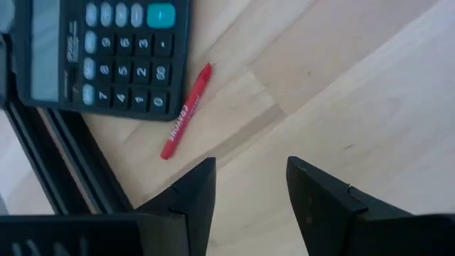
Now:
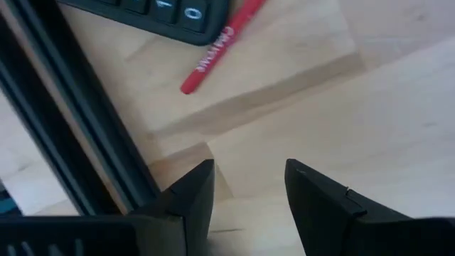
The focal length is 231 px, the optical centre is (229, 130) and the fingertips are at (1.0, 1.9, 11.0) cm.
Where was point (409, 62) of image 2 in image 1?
[313, 104]
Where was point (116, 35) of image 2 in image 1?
[114, 127]
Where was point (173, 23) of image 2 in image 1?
[148, 111]
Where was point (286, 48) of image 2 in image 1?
[228, 111]
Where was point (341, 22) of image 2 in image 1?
[259, 86]
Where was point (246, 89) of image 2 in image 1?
[206, 147]
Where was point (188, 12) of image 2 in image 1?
[155, 101]
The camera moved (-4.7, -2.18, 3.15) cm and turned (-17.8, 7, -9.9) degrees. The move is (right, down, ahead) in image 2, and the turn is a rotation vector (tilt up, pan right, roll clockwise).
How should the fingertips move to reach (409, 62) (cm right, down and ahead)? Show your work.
Same point in image 1: (313, 104)
Lens distortion: small
With the camera's turn undone = (313, 104) rotated by (17.8, -7, 9.9) degrees = (297, 43)
Disparity in x = 297 - 409 = -112 px
Pixels from centre = 297 - 229 = 68 px
Depth = (focal length · move right - pixels from centre · move ahead) / disparity = (231 · (-4.7) - 68 · 3.15) / (-112) = (-1085.7 - 214.2) / (-112) = -1299.9 / (-112) = 11.6 cm
Right of the camera = (x - centre x) · depth / focal length = (409 - 229) · 11.6 / 231 = 9.0 cm
Down from the camera = (y - centre y) · depth / focal length = (62 - 130) · 11.6 / 231 = -3.4 cm
Offset = (right, down, depth) - fingertips = (9.0, -3.4, 11.6) - (1.0, 1.9, 11.0) = (8.0, -5.3, 0.6) cm
Between the fingers? no
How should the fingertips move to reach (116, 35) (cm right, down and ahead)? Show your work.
Same point in image 1: (114, 127)
Lens distortion: small
With the camera's turn undone = (114, 127) rotated by (17.8, -7, 9.9) degrees = (75, 23)
Disparity in x = 75 - 116 = -41 px
Pixels from centre = 75 - 229 = -154 px
Depth = (focal length · move right - pixels from centre · move ahead) / disparity = (231 · (-4.7) - (-154) · 3.15) / (-41) = (-1085.7 - (-485.1)) / (-41) = -600.6 / (-41) = 14.6 cm
Right of the camera = (x - centre x) · depth / focal length = (116 - 229) · 14.6 / 231 = -7.1 cm
Down from the camera = (y - centre y) · depth / focal length = (35 - 130) · 14.6 / 231 = -6.0 cm
Offset = (right, down, depth) - fingertips = (-7.1, -6.0, 14.6) - (1.0, 1.9, 11.0) = (-8.1, -7.9, 3.6) cm
Between the fingers? no
